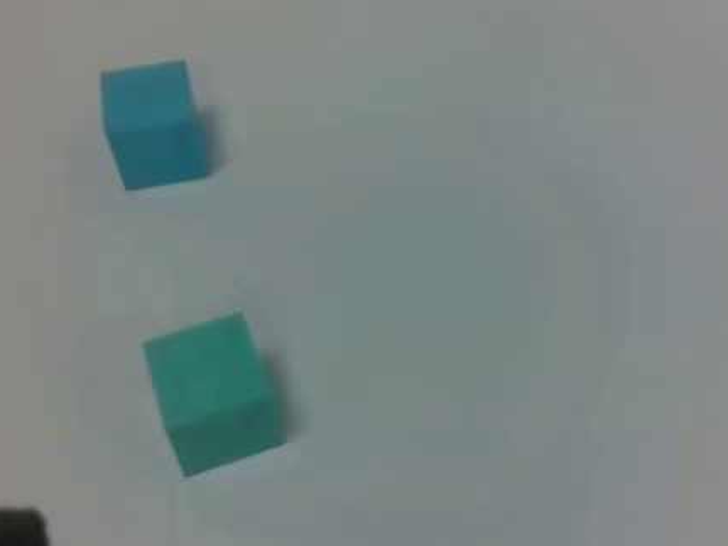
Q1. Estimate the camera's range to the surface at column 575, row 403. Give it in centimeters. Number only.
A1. 38.9

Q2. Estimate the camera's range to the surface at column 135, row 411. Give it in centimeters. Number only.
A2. 39.0

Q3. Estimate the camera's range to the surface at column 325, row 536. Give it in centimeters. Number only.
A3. 35.6

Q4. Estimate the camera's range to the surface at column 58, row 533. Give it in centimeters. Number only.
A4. 36.0

